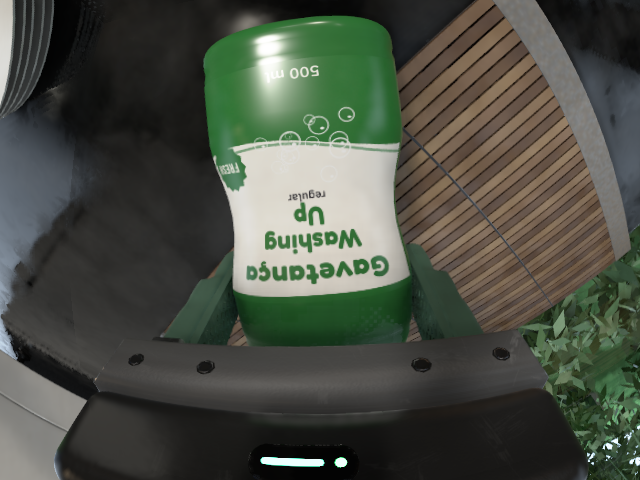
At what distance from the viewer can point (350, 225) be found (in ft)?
0.37

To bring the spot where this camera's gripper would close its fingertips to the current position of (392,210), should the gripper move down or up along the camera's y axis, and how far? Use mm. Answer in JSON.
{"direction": "up", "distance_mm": 24}

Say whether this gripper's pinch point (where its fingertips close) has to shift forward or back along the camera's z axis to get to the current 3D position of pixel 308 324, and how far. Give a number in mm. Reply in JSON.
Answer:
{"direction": "back", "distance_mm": 45}

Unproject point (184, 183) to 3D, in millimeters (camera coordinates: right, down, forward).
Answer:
(-85, -35, 186)

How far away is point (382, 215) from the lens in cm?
11.5

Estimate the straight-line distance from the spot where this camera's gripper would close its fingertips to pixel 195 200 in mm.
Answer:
96

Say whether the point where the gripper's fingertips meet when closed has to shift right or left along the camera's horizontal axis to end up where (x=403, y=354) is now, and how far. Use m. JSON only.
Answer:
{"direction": "right", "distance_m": 0.018}

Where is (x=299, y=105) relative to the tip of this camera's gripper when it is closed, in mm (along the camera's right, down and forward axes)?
(-9, -57, -64)

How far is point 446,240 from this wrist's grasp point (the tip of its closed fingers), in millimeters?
97

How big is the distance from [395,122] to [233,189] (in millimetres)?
64

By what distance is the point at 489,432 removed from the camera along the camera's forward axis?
0.151 feet

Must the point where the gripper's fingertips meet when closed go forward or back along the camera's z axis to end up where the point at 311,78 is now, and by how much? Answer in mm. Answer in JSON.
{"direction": "back", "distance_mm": 67}

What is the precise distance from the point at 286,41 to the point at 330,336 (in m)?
0.11

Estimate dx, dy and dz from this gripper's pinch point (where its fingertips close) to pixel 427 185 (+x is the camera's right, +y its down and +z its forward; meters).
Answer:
(0.062, -0.045, 0.017)

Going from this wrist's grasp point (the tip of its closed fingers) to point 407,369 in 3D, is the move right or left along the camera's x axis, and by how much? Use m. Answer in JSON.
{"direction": "right", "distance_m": 0.017}

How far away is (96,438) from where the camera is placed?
0.05 m

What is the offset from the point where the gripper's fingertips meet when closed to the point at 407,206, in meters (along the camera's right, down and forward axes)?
(0.052, -0.033, 0.029)

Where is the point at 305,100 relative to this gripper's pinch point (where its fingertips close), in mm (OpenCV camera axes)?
(-7, -59, -65)

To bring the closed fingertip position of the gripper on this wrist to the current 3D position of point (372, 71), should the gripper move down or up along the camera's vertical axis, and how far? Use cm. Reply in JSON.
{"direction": "up", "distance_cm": 7.1}

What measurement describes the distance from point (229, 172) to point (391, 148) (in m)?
0.06
